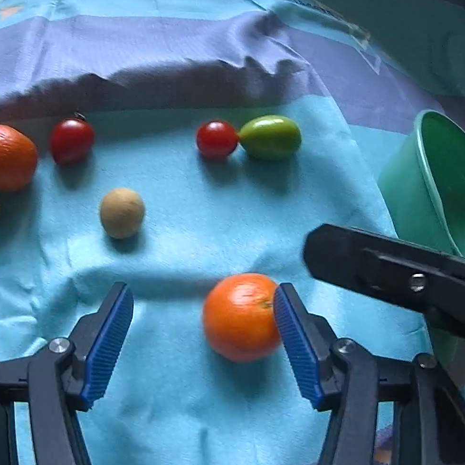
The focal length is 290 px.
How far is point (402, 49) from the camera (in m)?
0.435
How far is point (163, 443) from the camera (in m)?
0.101
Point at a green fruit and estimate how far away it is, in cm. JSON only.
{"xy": [271, 137], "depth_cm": 19.0}
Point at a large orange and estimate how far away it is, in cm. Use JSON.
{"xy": [236, 317], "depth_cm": 12.6}
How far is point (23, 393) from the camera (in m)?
0.060
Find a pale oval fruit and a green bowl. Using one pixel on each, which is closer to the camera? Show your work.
Pale oval fruit: at (123, 210), depth ≈ 14.8 cm
Green bowl: at (450, 197), depth ≈ 24.6 cm
Compare the depths: 14.8 < 24.6
Answer: pale oval fruit
